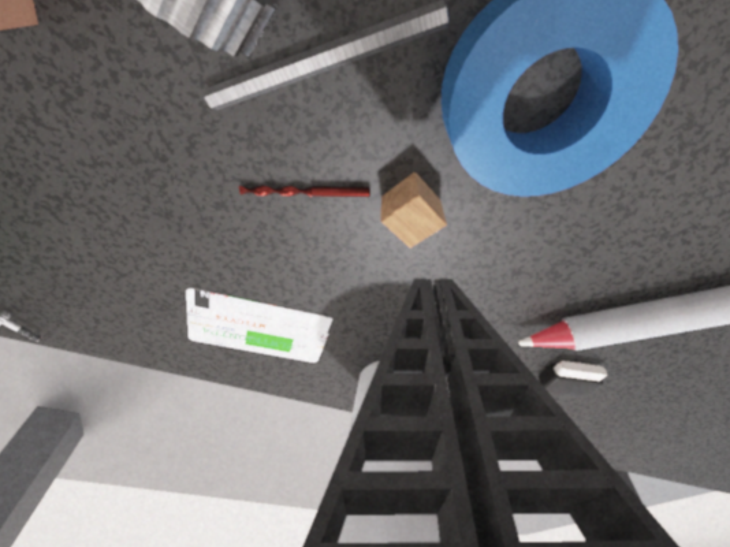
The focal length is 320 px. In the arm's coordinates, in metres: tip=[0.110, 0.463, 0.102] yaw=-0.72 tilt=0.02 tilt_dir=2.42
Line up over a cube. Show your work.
Cube: at (412, 211)
Going straight down, the gripper lands at: (420, 220)
Gap right in the image: about -0.004 m
Gap up in the image: about 0.005 m
Image right, in the arm's axes = (cos(yaw), sin(yaw)) = (cos(-0.72), sin(-0.72)) = (0.752, -0.659)
Image up, in the arm's axes = (-sin(yaw), cos(yaw)) = (0.659, 0.752)
Move = gap right * image right + gap up * image up = -0.004 * (0.752, -0.659) + 0.005 * (0.659, 0.752) = (0.000, 0.006) m
Goal = tip + move = (0.110, 0.463) + (0.000, 0.006) = (0.110, 0.469) m
Distance to move = sqrt(0.000^2 + 0.006^2) = 0.006 m
Lined up to begin with (within 0.02 m)? 0.006 < 0.02, so yes
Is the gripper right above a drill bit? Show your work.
Drill bit: at (309, 190)
Going straight down, the gripper lands at: (420, 220)
Gap right in the image: about -0.046 m
Gap up in the image: about 0.004 m
Image right, in the arm's axes = (cos(yaw), sin(yaw)) = (cos(-0.72), sin(-0.72)) = (0.752, -0.659)
Image up, in the arm's axes = (-sin(yaw), cos(yaw)) = (0.659, 0.752)
Move = gap right * image right + gap up * image up = -0.046 * (0.752, -0.659) + 0.004 * (0.659, 0.752) = (-0.032, 0.033) m
Goal = tip + move = (0.110, 0.463) + (-0.032, 0.033) = (0.078, 0.496) m
Distance to move = sqrt((-0.032)^2 + 0.033^2) = 0.046 m
Lined up (within 0.02 m)? 0.046 >= 0.02, so no
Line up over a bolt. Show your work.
Bolt: at (7, 320)
Going straight down, the gripper lands at: (420, 220)
Gap right in the image: about -0.241 m
Gap up in the image: about -0.090 m
Image right, in the arm's axes = (cos(yaw), sin(yaw)) = (cos(-0.72), sin(-0.72)) = (0.752, -0.659)
Image up, in the arm's axes = (-sin(yaw), cos(yaw)) = (0.659, 0.752)
Move = gap right * image right + gap up * image up = -0.241 * (0.752, -0.659) + (-0.090) * (0.659, 0.752) = (-0.241, 0.091) m
Goal = tip + move = (0.110, 0.463) + (-0.241, 0.091) = (-0.131, 0.554) m
Distance to move = sqrt((-0.241)^2 + 0.091^2) = 0.258 m
Lined up to begin with (within 0.02 m)? 0.258 >= 0.02, so no
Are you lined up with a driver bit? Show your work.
Driver bit: at (330, 55)
Going straight down, the gripper lands at: (420, 220)
Gap right in the image: about -0.033 m
Gap up in the image: about 0.055 m
Image right, in the arm's axes = (cos(yaw), sin(yaw)) = (cos(-0.72), sin(-0.72)) = (0.752, -0.659)
Image up, in the arm's axes = (-sin(yaw), cos(yaw)) = (0.659, 0.752)
Move = gap right * image right + gap up * image up = -0.033 * (0.752, -0.659) + 0.055 * (0.659, 0.752) = (0.011, 0.063) m
Goal = tip + move = (0.110, 0.463) + (0.011, 0.063) = (0.121, 0.526) m
Distance to move = sqrt(0.011^2 + 0.063^2) = 0.064 m
Lined up (within 0.02 m)? 0.064 >= 0.02, so no
